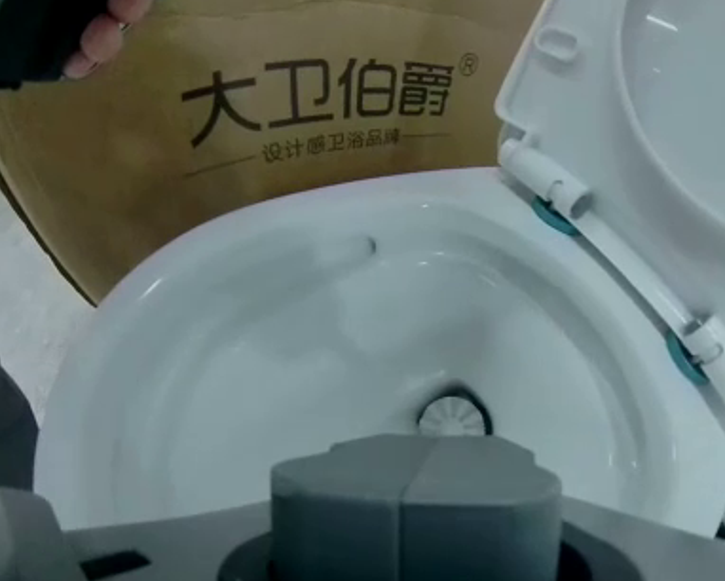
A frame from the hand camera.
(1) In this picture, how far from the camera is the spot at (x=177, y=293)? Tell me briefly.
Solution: The distance between the lens and the spot at (x=177, y=293) is 7.0 inches.
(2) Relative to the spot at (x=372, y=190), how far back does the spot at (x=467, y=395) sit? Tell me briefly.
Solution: The depth of the spot at (x=467, y=395) exceeds that of the spot at (x=372, y=190) by 2.5 inches.
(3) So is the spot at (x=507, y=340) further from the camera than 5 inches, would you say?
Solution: yep
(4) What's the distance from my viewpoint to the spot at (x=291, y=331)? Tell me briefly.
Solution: From the viewpoint of this photo, the spot at (x=291, y=331) is 9.4 inches away.
